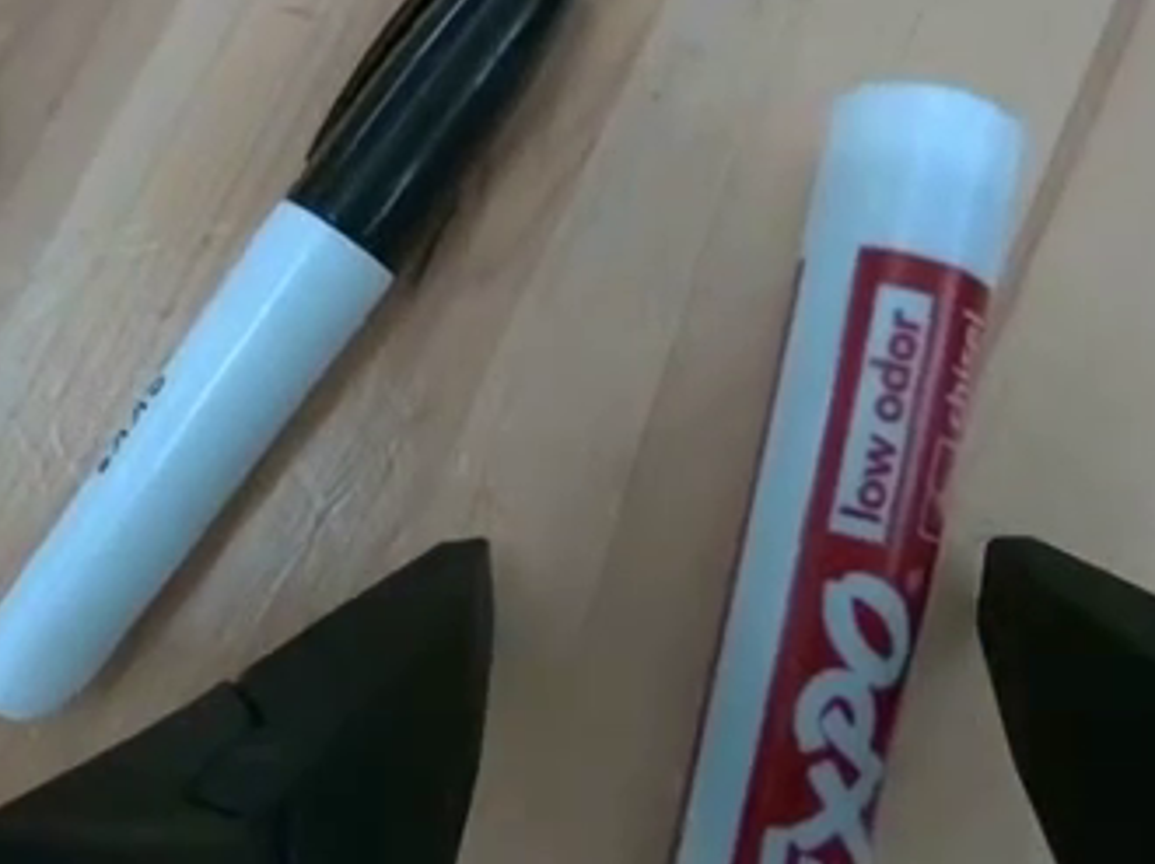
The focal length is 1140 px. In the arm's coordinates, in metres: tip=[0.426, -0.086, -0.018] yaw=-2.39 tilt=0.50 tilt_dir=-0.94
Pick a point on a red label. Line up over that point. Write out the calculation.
Red label: pixel (841, 599)
Spot straight below the gripper: (749, 596)
Offset right in the image ≈ 0.004 m
Offset up in the image ≈ 0.000 m
Image right, in the arm's axes = (cos(yaw), sin(yaw)) = (cos(-2.39), sin(-2.39)) = (-0.731, -0.683)
Image up, in the arm's axes = (-sin(yaw), cos(yaw)) = (0.683, -0.731)
Move = offset right × image right + offset up × image up = 0.004 × (-0.731, -0.683) + 0.000 × (0.683, -0.731) = (-0.003, -0.003) m
Target = tip + move = (0.426, -0.086) + (-0.003, -0.003) = (0.423, -0.089) m
Length of the move = √((-0.003)² + (-0.003)²) = 0.004 m
Already lined up (within 0.02 m)? 0.004 < 0.02, so yes
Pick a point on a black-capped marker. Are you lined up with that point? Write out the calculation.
Black-capped marker: pixel (274, 316)
Spot straight below the gripper: (749, 596)
Offset right in the image ≈ -0.043 m
Offset up in the image ≈ 0.023 m
Image right, in the arm's axes = (cos(yaw), sin(yaw)) = (cos(-2.39), sin(-2.39)) = (-0.731, -0.683)
Image up, in the arm's axes = (-sin(yaw), cos(yaw)) = (0.683, -0.731)
Move = offset right × image right + offset up × image up = -0.043 × (-0.731, -0.683) + 0.023 × (0.683, -0.731) = (0.047, 0.013) m
Target = tip + move = (0.426, -0.086) + (0.047, 0.013) = (0.473, -0.073) m
Length of the move = √(0.047² + 0.013²) = 0.049 m
Lined up (within 0.02 m)? 0.049 ≥ 0.02, so no
